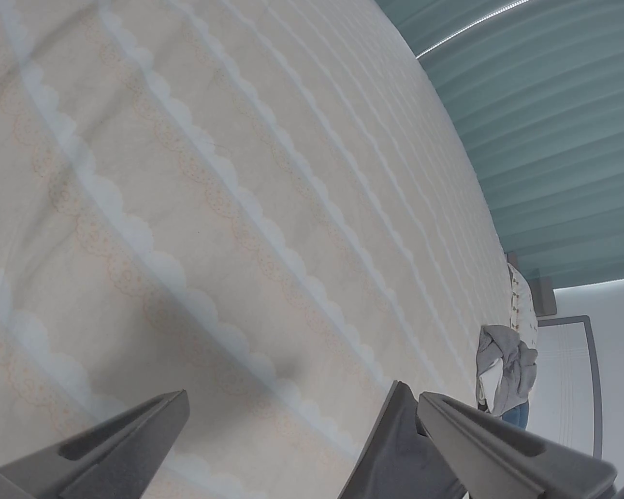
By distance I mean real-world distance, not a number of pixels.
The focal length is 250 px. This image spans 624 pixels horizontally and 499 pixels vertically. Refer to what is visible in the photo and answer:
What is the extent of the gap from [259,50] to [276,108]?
3.21 inches

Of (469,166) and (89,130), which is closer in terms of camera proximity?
(89,130)

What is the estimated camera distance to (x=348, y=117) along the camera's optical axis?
12.20 inches

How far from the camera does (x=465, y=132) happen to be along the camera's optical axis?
122.6 cm

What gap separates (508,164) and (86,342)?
67.84 inches

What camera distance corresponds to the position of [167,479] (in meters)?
0.091

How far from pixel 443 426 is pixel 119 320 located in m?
0.152

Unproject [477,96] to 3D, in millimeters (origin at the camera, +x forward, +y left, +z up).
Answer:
(1086, -867, 823)

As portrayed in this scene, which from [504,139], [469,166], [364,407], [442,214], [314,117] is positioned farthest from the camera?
[504,139]

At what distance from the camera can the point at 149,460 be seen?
5.2cm

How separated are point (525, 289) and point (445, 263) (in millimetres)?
1101

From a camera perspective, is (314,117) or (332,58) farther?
(332,58)

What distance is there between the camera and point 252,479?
12.2 cm

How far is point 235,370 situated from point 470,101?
158.8cm

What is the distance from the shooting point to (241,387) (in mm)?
139

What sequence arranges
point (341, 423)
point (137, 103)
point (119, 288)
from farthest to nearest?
point (341, 423) → point (137, 103) → point (119, 288)

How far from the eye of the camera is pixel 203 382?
0.125 m

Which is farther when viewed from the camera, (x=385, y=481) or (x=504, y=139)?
(x=504, y=139)

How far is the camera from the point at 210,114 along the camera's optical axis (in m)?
0.173

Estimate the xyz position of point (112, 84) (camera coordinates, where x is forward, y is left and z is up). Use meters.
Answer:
(0.122, 0.130, 0.114)

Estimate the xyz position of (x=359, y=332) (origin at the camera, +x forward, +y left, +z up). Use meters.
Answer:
(0.227, -0.045, -0.078)

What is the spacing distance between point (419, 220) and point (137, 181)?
1.221ft

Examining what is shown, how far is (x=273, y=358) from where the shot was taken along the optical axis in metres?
0.161
